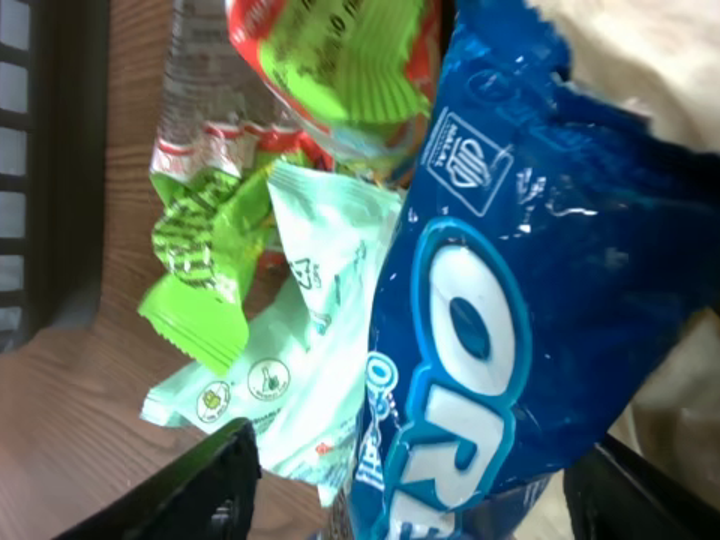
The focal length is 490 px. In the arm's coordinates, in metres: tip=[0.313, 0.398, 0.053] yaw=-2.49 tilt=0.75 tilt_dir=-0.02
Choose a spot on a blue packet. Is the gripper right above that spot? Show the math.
Blue packet: at (584, 231)
Going straight down, the gripper lands at: (407, 446)
Error right in the picture ≈ 0.035 m
Error up in the picture ≈ 0.040 m
Picture right, in the arm's axes = (cos(yaw), sin(yaw)) = (cos(-2.49), sin(-2.49)) = (-0.795, -0.606)
Picture up, in the arm's axes = (-sin(yaw), cos(yaw)) = (0.606, -0.795)
Move = error right × picture right + error up × picture up = 0.035 × (-0.795, -0.606) + 0.040 × (0.606, -0.795) = (-0.004, -0.053) m
Target = tip + move = (0.313, 0.398) + (-0.004, -0.053) = (0.309, 0.345) m
Length of the move = √((-0.004)² + (-0.053)²) = 0.053 m
Lined up (within 0.02 m)? 0.053 ≥ 0.02, so no
